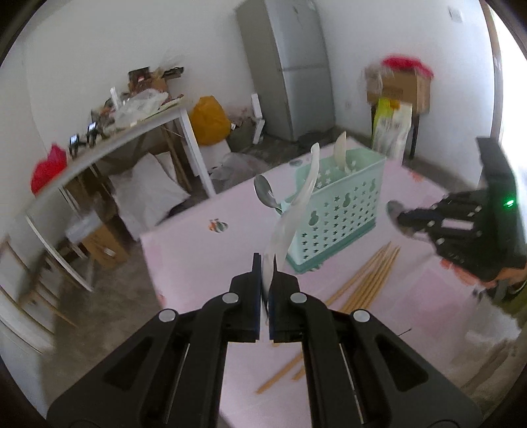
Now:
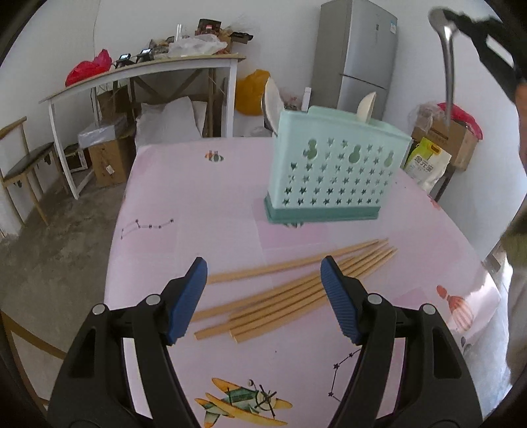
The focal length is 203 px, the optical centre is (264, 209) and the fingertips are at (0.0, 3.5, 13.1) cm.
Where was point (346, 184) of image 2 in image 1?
[345, 221]
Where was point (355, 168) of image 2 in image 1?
[349, 208]
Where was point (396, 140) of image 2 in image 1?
[375, 169]
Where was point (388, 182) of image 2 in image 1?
[376, 198]
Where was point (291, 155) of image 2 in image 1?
[300, 230]
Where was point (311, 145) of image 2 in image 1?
[313, 215]
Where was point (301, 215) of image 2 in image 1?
[319, 258]
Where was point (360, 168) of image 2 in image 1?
[353, 205]
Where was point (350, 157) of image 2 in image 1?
[344, 204]
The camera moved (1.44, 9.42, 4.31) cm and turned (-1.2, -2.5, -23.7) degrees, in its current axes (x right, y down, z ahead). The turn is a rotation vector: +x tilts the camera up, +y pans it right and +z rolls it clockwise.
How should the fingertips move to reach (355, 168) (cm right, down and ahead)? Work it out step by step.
Same point in image 1: (349, 208)
Lens distortion: too large to triangulate
Depth ≈ 22.6 cm
Right of the camera ≈ 11.0 cm
Down from the camera ≈ -5.0 cm
Offset = (right, down, depth) − fingertips = (11.0, -5.0, 22.6) − (0.0, 3.5, 13.1) = (11.0, -8.5, 9.5) cm
Between the fingers? no
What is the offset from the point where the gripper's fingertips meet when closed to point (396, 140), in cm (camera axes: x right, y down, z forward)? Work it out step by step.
Same point in image 1: (375, 169)
Lens distortion: too large to triangulate
Depth ≈ 20.4 cm
Right of the camera ≈ 16.5 cm
Down from the camera ≈ -8.7 cm
Offset = (right, down, depth) − fingertips = (16.5, -8.7, 20.4) − (0.0, 3.5, 13.1) = (16.5, -12.2, 7.3) cm
Between the fingers? no
